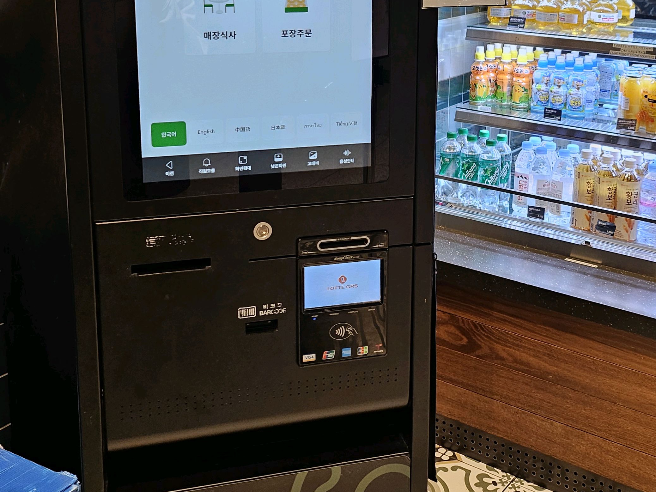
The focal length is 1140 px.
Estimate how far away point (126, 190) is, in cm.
185.2
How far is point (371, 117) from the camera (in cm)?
191.2
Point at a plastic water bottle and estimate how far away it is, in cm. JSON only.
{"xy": [652, 204], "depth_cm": 288.2}
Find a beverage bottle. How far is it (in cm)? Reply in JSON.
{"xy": [583, 190], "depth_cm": 295.9}
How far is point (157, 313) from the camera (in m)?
1.889
